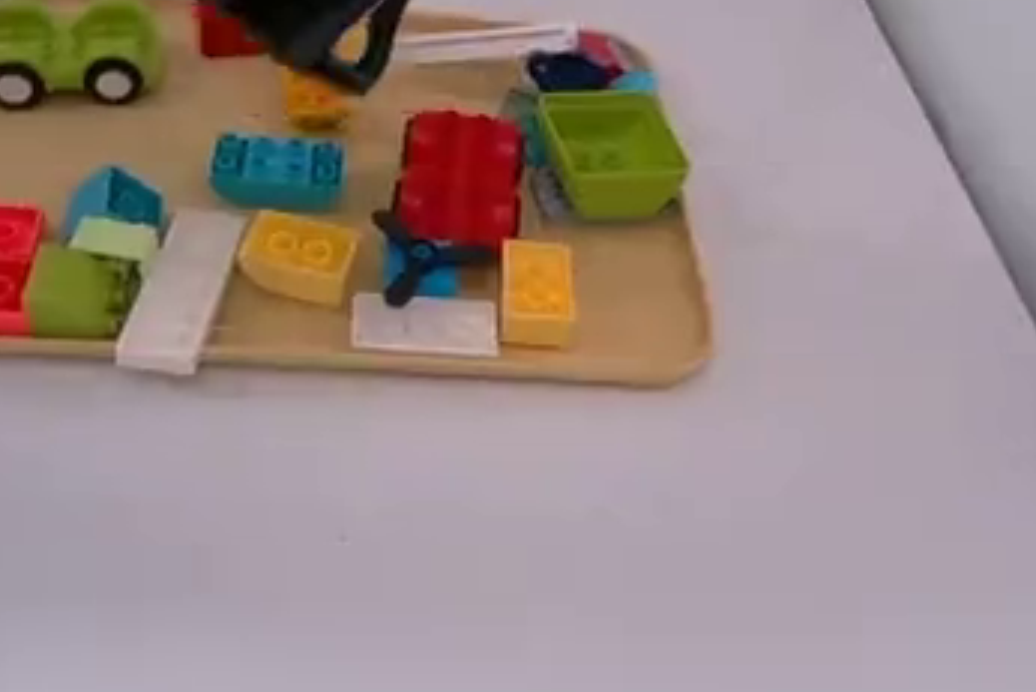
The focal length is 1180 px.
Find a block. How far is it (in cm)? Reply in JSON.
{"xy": [297, 259], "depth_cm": 52.9}
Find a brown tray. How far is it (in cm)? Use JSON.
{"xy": [642, 334], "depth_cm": 55.7}
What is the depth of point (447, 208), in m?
0.56
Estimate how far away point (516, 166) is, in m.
0.59
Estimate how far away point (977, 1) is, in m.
0.72
